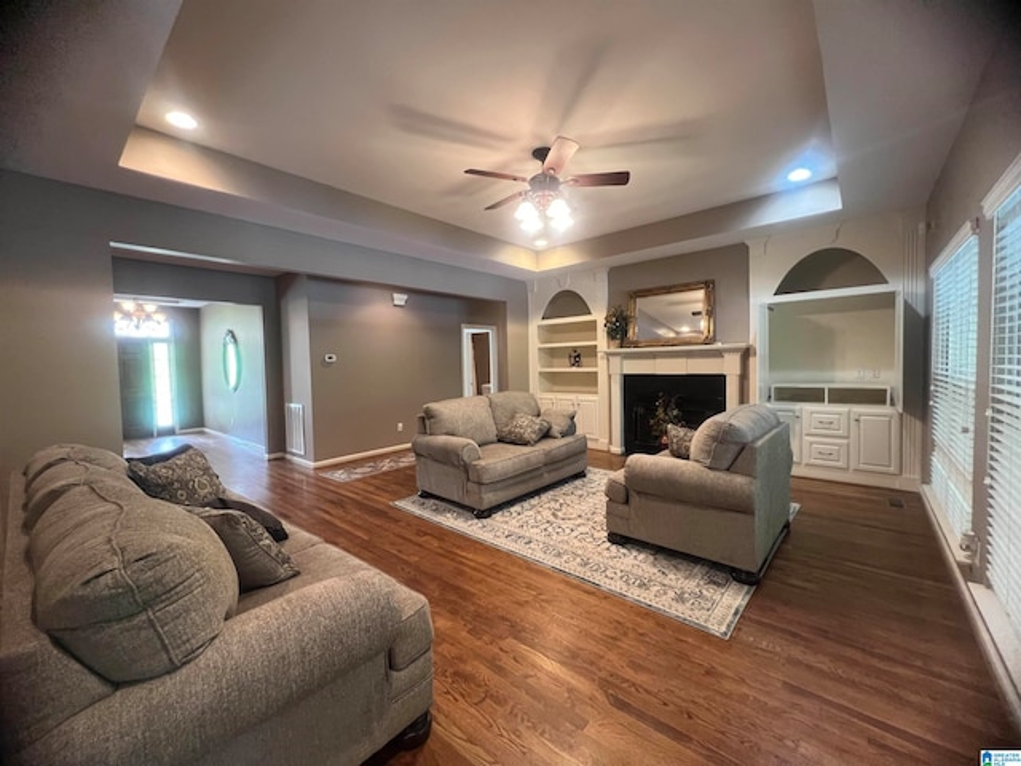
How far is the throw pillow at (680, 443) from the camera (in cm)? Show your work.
Edge pixels: (680, 425), (680, 459)
Real size ≈ 23.0 cm
Size in the image = 459 − 425 = 34 px
Focal length ≈ 420 px
Distance = focal length × real size / size in the image = 420 × 23.0 / 34 = 284.1 cm
